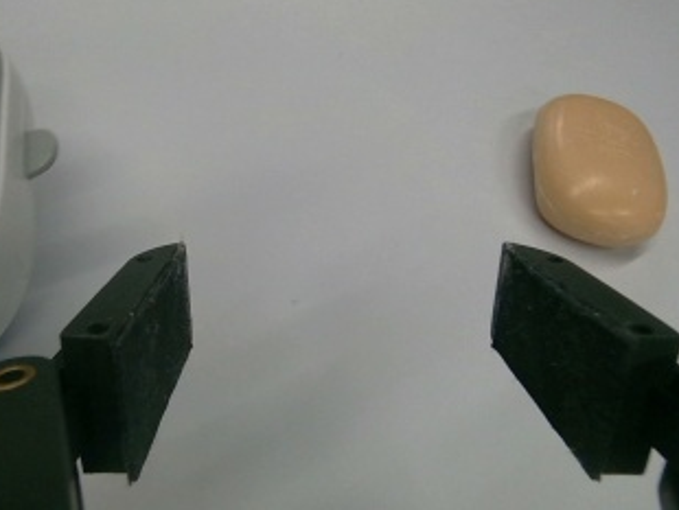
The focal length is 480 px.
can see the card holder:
Nope
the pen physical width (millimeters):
No pen in this image
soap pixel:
(599, 169)
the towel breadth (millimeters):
No towel in view
